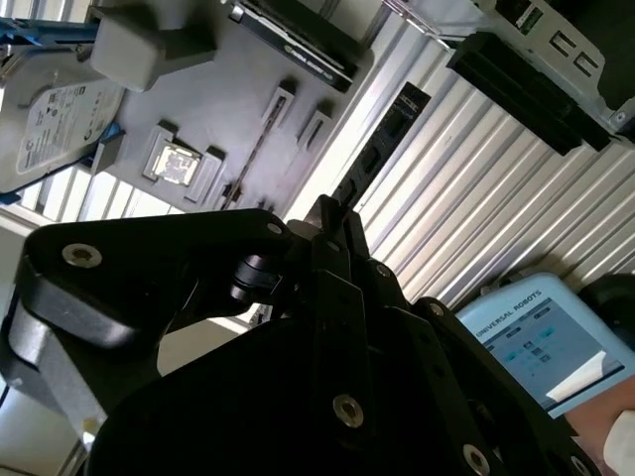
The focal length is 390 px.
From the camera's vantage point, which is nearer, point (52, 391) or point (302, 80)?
point (52, 391)

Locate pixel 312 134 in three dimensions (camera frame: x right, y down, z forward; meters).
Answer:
(-0.004, -0.091, 0.346)

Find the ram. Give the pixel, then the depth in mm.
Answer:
(386,145), 136 mm

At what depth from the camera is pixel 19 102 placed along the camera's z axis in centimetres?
21.7

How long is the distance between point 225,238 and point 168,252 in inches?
0.62

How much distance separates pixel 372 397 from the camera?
6.7 cm

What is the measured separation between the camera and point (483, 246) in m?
0.409

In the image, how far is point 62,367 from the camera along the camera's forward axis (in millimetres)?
67

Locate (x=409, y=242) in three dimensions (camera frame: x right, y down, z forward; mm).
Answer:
(96, 5, 408)

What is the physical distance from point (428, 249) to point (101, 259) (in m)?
0.373

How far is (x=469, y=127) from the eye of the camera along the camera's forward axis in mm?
350

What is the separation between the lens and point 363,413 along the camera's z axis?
6.3cm

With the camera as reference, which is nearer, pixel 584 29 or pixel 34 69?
pixel 34 69

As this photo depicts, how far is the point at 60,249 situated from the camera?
71 millimetres

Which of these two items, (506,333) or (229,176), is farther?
(506,333)

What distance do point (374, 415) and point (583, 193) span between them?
0.411m

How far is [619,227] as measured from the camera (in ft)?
1.307

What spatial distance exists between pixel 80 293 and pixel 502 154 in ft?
1.225
